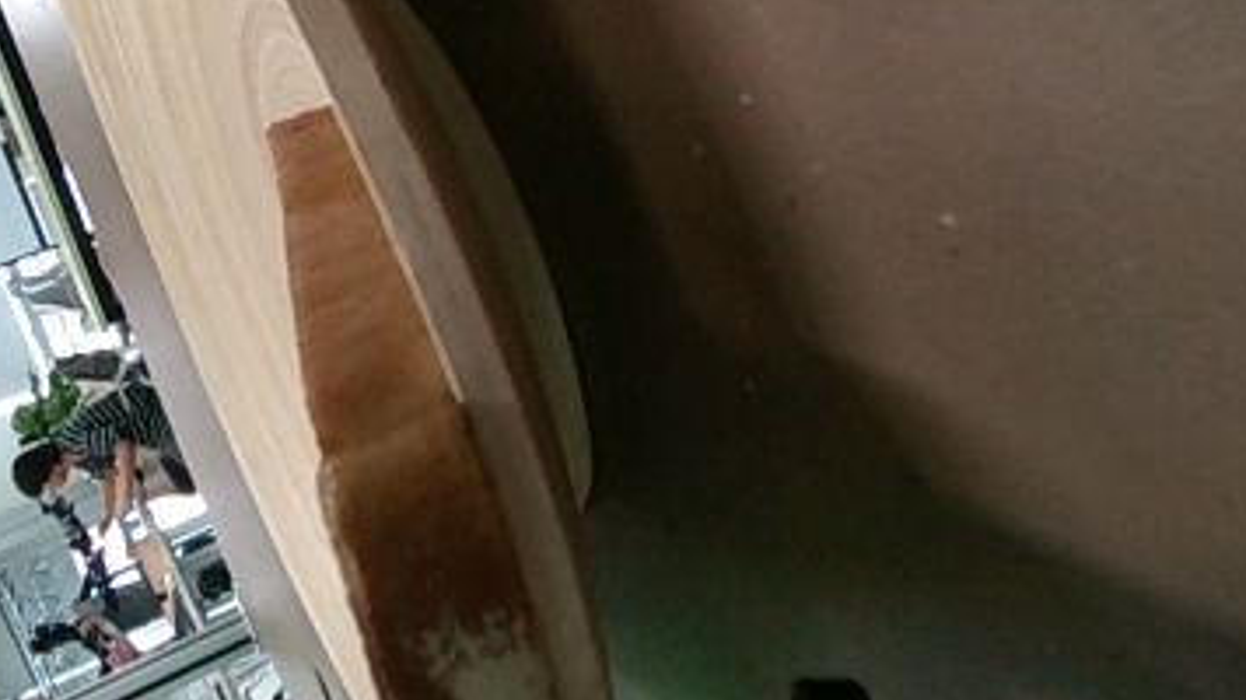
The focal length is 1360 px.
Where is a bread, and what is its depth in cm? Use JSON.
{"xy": [435, 698], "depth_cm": 14.6}
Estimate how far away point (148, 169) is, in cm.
41.7
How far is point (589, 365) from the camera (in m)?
0.245
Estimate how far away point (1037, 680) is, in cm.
15.2
